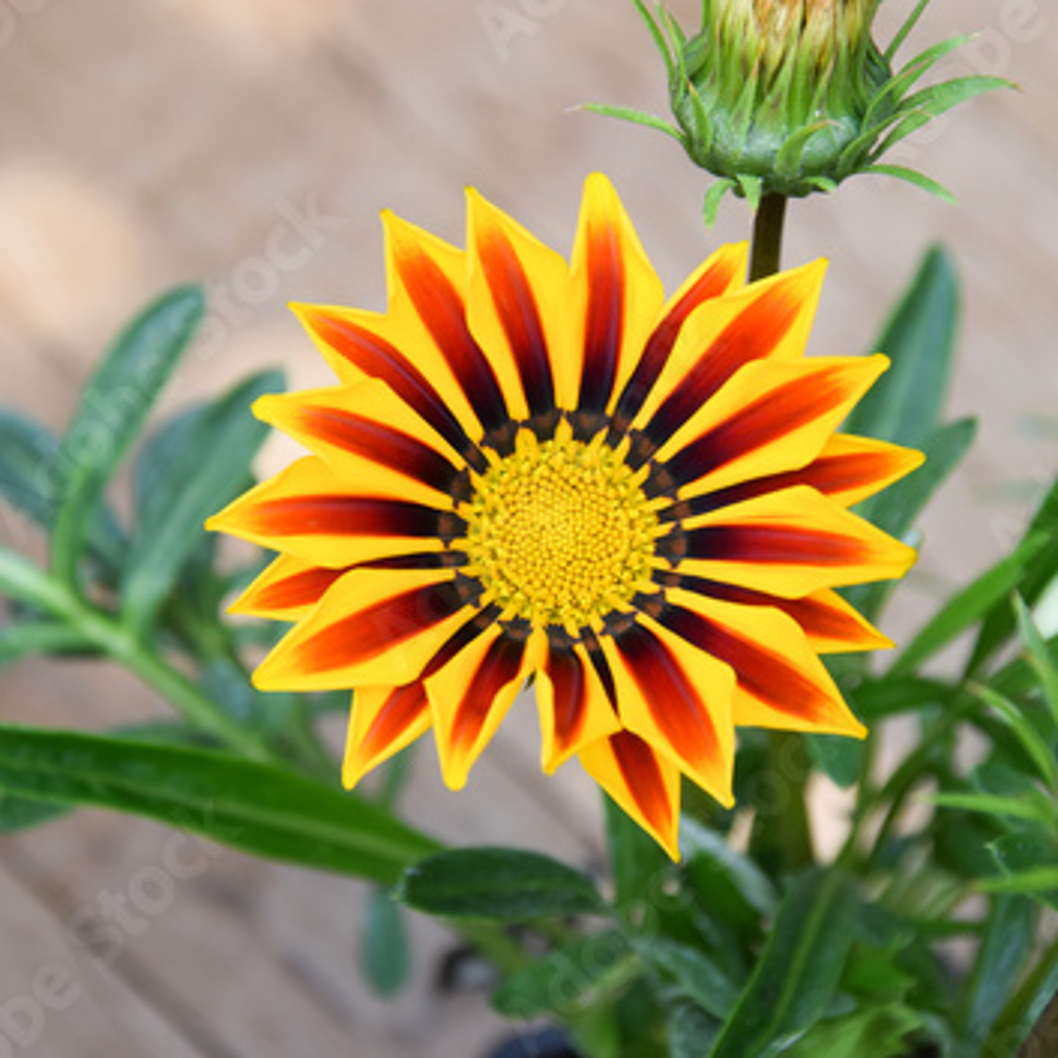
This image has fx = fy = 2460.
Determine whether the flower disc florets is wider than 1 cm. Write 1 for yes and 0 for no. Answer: 1
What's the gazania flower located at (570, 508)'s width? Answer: 7.3 cm
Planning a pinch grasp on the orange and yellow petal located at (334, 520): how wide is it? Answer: 1.0 cm
